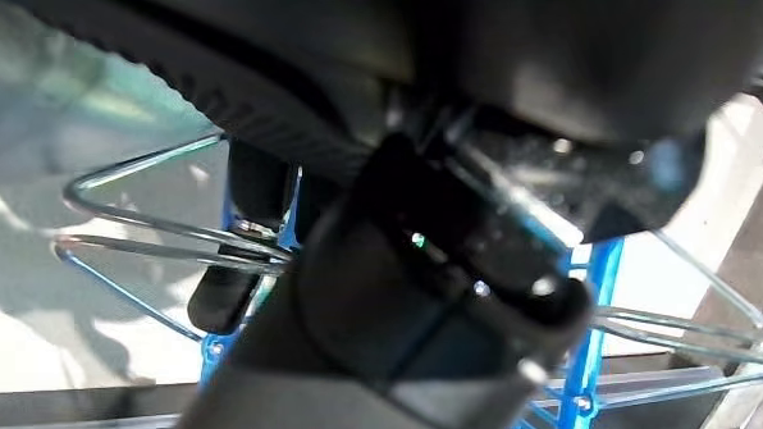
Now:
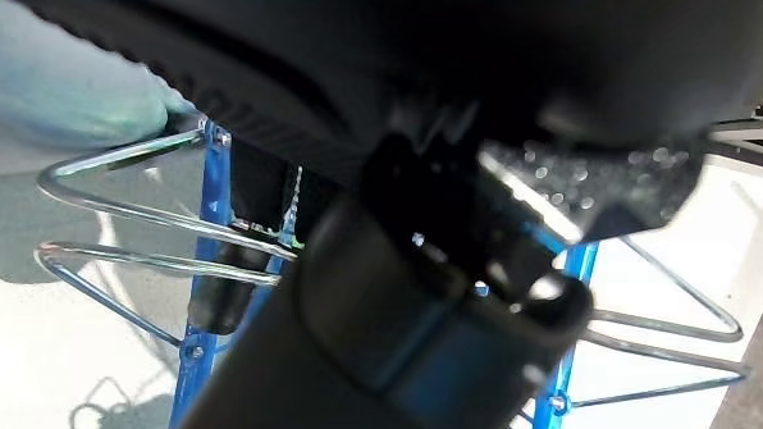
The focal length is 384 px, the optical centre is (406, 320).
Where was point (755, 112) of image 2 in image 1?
hidden
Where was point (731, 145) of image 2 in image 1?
hidden
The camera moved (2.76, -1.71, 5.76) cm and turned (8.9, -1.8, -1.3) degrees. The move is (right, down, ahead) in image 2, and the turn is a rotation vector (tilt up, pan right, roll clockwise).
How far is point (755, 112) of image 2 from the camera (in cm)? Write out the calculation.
Same point in image 1: hidden, so can't triangulate
Estimated depth ≈ 41.6 cm
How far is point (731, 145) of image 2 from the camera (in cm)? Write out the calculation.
Same point in image 1: hidden, so can't triangulate
Estimated depth ≈ 53.6 cm
